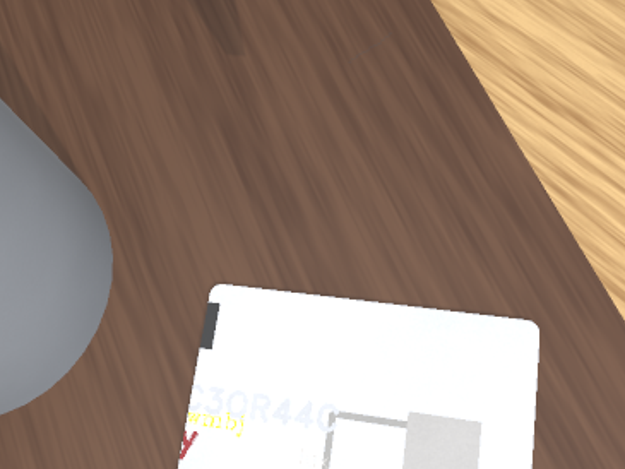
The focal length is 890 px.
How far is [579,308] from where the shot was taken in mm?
231

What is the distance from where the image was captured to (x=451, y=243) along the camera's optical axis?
0.786 ft

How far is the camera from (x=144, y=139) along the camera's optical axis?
0.261 metres

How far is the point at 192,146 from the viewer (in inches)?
10.17

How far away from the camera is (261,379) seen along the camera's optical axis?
23.4 cm

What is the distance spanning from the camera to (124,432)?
23.4 cm

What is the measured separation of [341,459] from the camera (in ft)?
0.738

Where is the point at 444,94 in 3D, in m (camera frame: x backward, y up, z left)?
(-0.253, 0.039, -0.037)

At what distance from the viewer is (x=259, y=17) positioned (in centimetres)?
26.9

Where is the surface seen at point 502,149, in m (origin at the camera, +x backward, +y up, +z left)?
(-0.246, 0.023, -0.051)

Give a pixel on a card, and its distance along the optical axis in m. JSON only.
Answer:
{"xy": [365, 411], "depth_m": 0.228}
